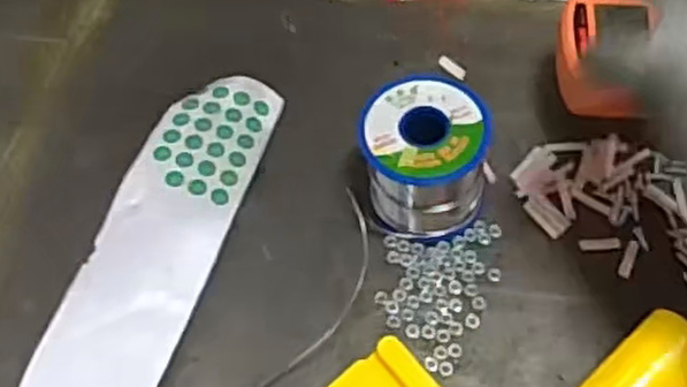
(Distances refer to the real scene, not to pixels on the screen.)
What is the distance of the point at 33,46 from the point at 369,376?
0.33 m

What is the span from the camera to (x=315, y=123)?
492 millimetres

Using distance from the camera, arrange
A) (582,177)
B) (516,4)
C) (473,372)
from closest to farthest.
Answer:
(473,372)
(582,177)
(516,4)

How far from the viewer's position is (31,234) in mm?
471

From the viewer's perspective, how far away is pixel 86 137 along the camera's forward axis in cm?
50.5

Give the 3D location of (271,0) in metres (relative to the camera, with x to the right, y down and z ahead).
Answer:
(-0.048, -0.129, 0.547)

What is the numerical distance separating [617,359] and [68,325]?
0.26m

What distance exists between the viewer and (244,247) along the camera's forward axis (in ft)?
1.47

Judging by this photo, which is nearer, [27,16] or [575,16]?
[575,16]

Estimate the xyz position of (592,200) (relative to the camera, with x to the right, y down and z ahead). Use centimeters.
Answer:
(13.6, 0.4, 44.2)

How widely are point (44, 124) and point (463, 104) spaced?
26.1cm

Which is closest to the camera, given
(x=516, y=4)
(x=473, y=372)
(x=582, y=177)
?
(x=473, y=372)

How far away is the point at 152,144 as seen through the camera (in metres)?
0.47

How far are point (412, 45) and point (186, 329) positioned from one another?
0.23 metres

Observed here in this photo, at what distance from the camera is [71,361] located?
414 millimetres

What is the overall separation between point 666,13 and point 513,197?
0.534 ft

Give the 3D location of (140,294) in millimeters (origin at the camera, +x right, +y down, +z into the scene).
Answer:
(-101, 50, 424)

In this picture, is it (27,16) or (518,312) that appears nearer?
(518,312)

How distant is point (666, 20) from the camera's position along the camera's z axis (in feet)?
1.00

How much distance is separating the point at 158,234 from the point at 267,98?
10.8 centimetres

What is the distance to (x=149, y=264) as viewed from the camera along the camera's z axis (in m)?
0.43

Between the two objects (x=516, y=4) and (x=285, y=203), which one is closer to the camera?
(x=285, y=203)

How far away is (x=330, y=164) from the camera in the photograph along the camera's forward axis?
0.48 meters
